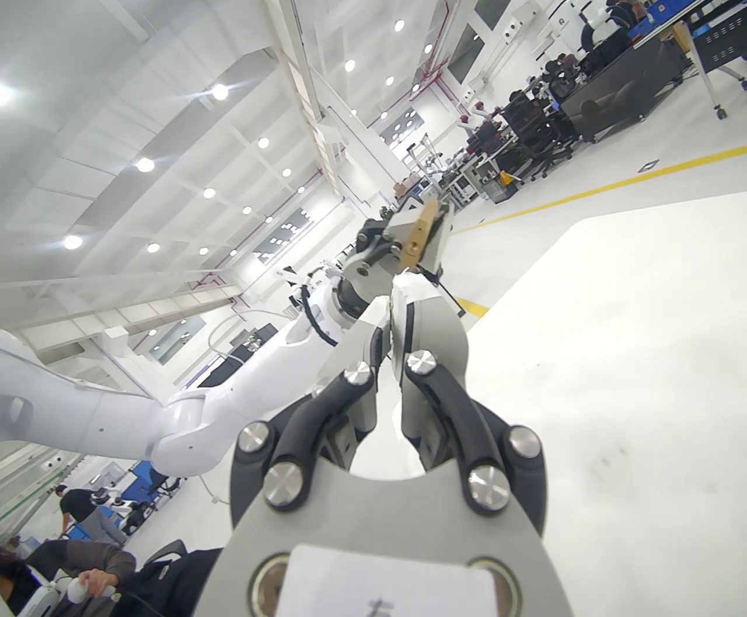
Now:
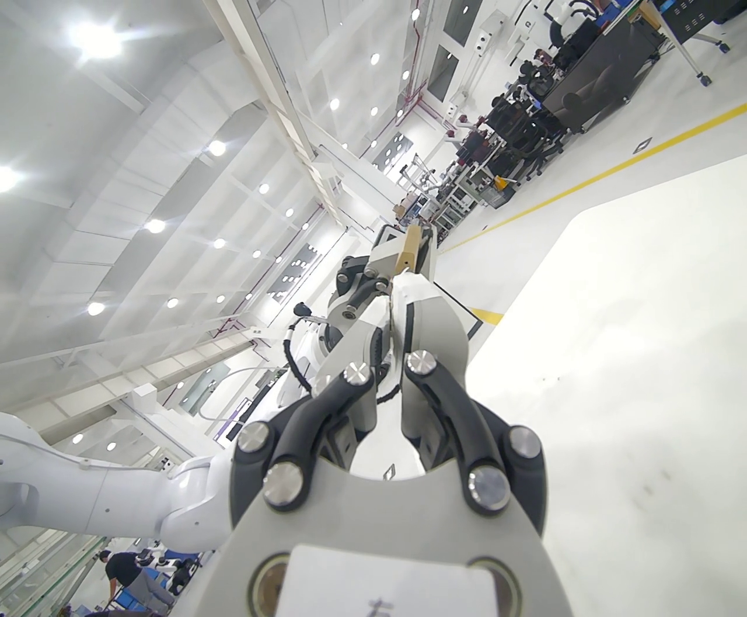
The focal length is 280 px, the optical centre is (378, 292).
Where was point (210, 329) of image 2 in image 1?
[190, 281]
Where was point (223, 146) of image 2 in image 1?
[226, 90]
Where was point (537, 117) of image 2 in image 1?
[552, 118]
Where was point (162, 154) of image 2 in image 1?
[161, 88]
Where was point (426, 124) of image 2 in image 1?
[441, 104]
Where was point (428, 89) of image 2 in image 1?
[449, 68]
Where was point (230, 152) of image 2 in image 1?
[232, 98]
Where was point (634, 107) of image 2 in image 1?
[647, 126]
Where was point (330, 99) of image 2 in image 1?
[345, 59]
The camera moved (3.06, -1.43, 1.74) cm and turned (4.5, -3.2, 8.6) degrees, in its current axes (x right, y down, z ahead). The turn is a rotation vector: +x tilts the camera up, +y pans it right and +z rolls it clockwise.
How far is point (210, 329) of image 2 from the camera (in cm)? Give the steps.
In image 1: (190, 281)
Lens distortion: too large to triangulate
Estimated depth ≈ 591.6 cm
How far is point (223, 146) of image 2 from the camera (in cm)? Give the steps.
In image 1: (226, 90)
Lens distortion: too large to triangulate
Estimated depth ≈ 351.6 cm
